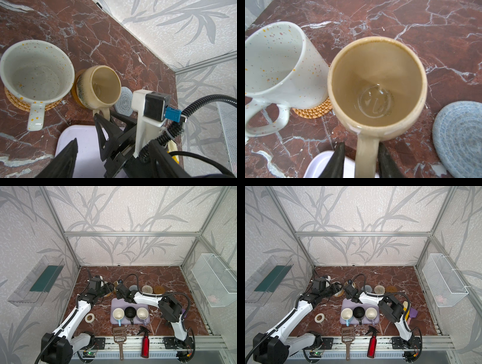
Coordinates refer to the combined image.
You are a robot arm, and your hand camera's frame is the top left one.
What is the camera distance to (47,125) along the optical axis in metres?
0.21

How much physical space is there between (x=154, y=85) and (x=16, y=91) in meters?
0.55

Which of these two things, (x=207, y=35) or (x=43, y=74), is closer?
(x=43, y=74)

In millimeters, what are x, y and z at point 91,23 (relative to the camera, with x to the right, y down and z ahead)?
(-95, -216, 345)

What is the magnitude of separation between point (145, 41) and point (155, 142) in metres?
0.60

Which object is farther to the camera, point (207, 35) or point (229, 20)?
point (207, 35)

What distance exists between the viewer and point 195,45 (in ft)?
1.99

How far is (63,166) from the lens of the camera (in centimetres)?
6.7

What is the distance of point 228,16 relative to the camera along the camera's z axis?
0.45m

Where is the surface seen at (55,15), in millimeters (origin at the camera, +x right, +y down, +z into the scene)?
(-174, -190, 266)

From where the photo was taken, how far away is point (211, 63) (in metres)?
0.69

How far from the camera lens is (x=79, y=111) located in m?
0.27

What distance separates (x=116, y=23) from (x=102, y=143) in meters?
0.44

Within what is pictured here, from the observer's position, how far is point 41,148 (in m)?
0.20

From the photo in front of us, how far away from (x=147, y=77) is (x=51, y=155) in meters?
0.47

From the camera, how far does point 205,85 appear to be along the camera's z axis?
70.7 cm

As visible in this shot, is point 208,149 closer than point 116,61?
No
